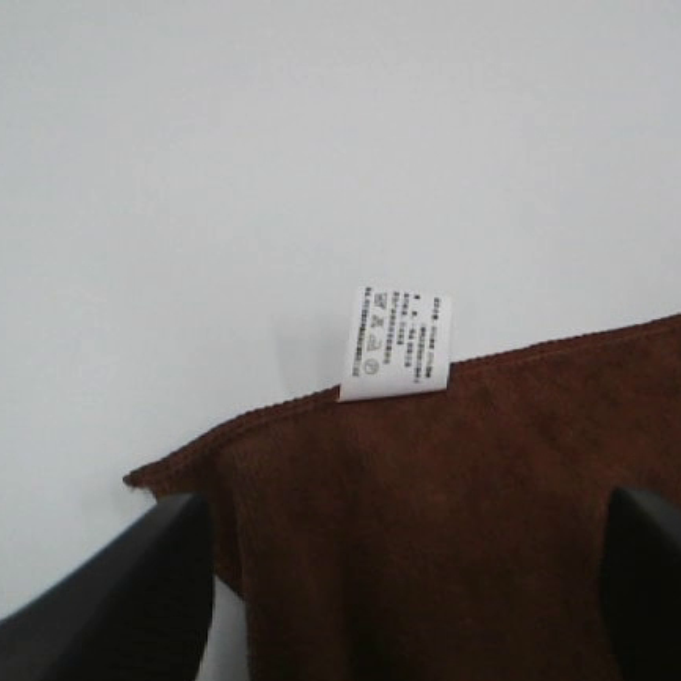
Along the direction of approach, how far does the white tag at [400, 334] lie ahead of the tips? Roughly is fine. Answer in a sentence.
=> Only counting the approach direction, the white tag at [400, 334] is forward of the fingertip plane by 0.08 meters.
